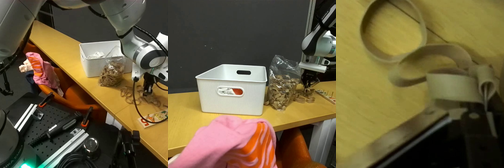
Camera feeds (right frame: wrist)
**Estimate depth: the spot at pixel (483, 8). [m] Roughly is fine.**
Roughly 0.18 m from the viewpoint.

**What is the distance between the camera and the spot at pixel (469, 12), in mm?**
178 mm.

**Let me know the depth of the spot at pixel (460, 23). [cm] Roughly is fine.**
Depth: 18 cm.

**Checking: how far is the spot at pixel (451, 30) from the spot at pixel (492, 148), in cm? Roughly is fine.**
The distance is about 10 cm.

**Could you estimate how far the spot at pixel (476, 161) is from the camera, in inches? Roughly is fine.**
Close to 4 in.

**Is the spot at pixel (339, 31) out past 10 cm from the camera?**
yes

